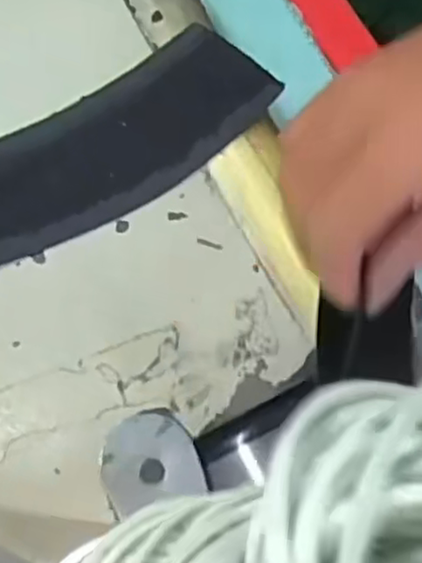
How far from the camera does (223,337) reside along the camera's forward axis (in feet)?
0.888

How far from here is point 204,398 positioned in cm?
26.4

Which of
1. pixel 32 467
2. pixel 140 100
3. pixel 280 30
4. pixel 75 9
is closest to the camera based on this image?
pixel 32 467

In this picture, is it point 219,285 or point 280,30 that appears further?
point 280,30

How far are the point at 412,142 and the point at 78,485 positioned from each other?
167mm

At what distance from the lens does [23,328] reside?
0.878 feet

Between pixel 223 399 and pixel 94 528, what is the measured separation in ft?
0.213

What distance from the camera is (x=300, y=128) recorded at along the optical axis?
245mm

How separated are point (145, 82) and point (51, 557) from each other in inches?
7.49

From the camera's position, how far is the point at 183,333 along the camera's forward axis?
0.270 metres

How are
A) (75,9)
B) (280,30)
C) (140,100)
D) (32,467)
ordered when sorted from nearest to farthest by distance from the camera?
(32,467), (140,100), (75,9), (280,30)

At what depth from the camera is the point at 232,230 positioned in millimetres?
282

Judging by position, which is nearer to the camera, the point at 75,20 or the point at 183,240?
the point at 183,240

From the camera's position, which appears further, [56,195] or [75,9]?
[75,9]

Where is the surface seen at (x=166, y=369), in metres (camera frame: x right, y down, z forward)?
(-0.017, 0.034, 0.266)

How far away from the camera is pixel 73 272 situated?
274 mm

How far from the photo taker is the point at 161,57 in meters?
0.298

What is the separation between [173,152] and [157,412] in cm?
10.8

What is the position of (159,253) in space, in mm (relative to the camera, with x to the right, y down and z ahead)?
(-21, -12, 278)

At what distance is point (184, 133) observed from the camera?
0.953ft

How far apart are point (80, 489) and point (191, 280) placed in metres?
0.088

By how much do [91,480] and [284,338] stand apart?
0.294 ft

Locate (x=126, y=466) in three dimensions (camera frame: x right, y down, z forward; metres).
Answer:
(-0.031, 0.068, 0.257)
